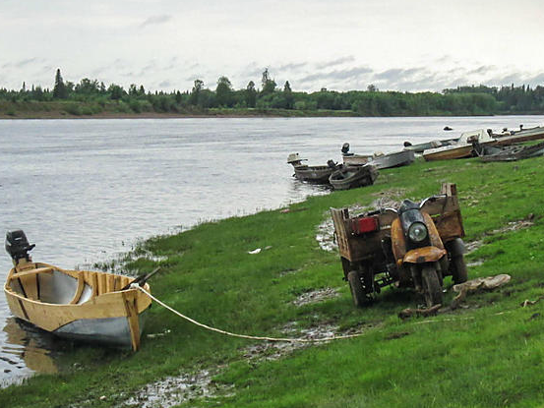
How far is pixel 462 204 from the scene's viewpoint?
29.1 meters

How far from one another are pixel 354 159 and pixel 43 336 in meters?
37.3

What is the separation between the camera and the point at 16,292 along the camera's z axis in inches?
933

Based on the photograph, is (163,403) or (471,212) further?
(471,212)

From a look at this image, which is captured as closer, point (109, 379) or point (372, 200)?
point (109, 379)

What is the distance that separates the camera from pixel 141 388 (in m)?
14.7

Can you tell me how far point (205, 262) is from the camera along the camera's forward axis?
27.3 metres

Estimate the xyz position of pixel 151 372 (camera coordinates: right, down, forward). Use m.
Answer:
(-2.36, 3.31, 15.72)

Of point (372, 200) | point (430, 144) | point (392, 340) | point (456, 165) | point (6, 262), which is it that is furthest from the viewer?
point (430, 144)

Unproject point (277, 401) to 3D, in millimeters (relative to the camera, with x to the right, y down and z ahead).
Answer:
(83, 2775, 11254)

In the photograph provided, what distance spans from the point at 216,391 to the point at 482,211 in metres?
14.9

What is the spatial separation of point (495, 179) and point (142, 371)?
23514mm

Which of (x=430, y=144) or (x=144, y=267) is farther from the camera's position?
(x=430, y=144)

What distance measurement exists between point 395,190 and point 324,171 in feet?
55.3

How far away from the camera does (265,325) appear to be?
695 inches

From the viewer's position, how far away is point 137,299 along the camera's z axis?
18285 mm

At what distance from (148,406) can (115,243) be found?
22.6 m

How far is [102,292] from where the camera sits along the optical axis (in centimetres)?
2208

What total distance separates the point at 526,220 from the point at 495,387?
539 inches

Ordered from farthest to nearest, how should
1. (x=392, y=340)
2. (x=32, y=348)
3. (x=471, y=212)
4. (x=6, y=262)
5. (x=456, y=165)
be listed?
(x=456, y=165) > (x=6, y=262) > (x=471, y=212) > (x=32, y=348) > (x=392, y=340)

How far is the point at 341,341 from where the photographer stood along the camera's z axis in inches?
561

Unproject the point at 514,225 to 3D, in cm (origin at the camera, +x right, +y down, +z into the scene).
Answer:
(664, 60, 2231)

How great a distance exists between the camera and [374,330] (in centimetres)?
1442
